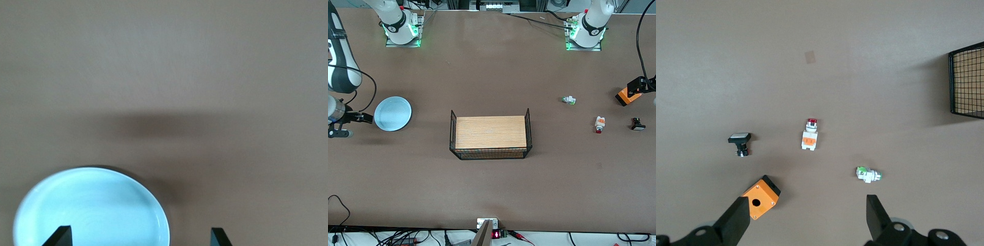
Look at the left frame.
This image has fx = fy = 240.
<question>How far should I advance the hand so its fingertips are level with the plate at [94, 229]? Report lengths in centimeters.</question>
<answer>Estimated 13.2 centimetres.</answer>
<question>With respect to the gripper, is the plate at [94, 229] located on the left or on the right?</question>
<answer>Easy: left.</answer>
